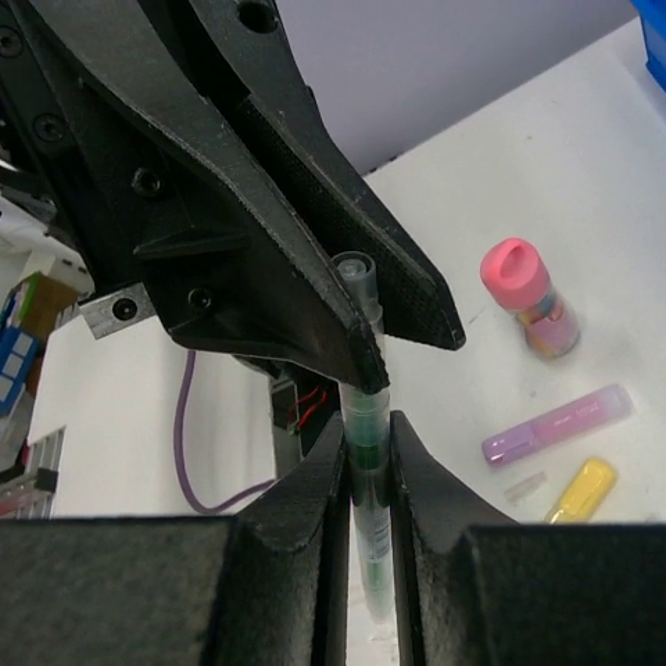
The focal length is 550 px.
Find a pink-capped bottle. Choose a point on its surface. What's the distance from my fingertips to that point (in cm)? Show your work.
Where the fingertips would meet: pixel (372, 407), depth: about 14.9 cm
Pink-capped bottle: pixel (515, 278), depth: about 36.2 cm
Ahead = object depth - fingertip depth = 36.2 - 14.9 = 21.3 cm
Right of the fingertips: about 9.3 cm
Down from the fingertips: about -6.0 cm
Distance = sqrt(ahead^2 + right^2 + down^2) = sqrt(21.3^2 + 9.3^2 + (-6.0)^2) = 24.0 cm
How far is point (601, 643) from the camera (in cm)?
2.9
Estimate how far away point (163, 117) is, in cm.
10.0
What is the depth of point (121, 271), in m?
0.14
